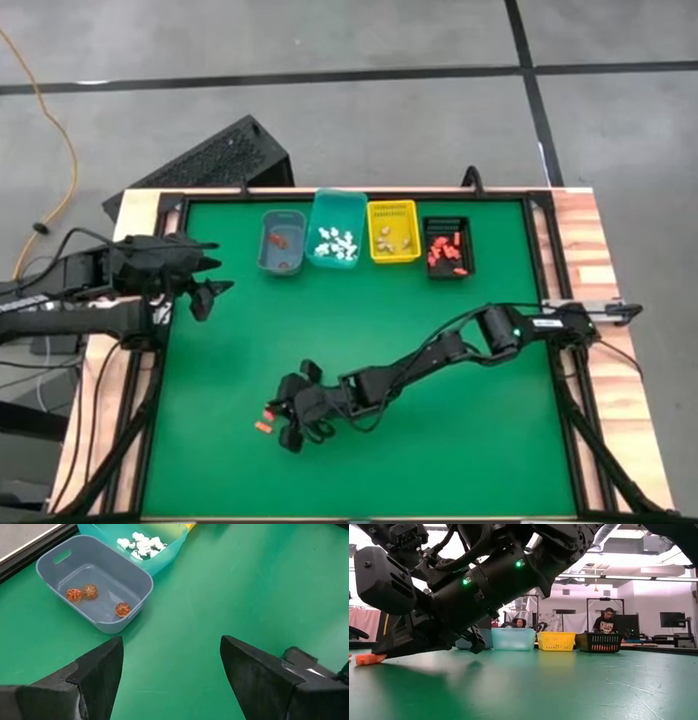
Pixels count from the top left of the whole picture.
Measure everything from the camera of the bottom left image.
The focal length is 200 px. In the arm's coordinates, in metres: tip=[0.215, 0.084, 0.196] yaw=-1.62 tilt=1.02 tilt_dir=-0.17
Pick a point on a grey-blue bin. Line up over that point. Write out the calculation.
Grey-blue bin: pixel (72, 572)
Where the gripper would land: (135, 714)
Offset right in the picture ≈ -0.121 m
Offset up in the picture ≈ 0.208 m
Picture right, in the arm's axes = (cos(yaw), sin(yaw)) = (cos(-1.62), sin(-1.62)) = (-0.049, -0.999)
Picture up, in the arm's axes = (-sin(yaw), cos(yaw)) = (0.999, -0.049)
Move = offset right · picture right + offset up · picture up = -0.121 · (-0.049, -0.999) + 0.208 · (0.999, -0.049) = (0.214, 0.111) m
Goal = tip + move = (0.215, 0.084) + (0.214, 0.111) = (0.429, 0.195) m
Distance to move = √(0.214² + 0.111²) = 0.241 m
Lined up already (within 0.02 m)? 0.241 ≥ 0.02, so no
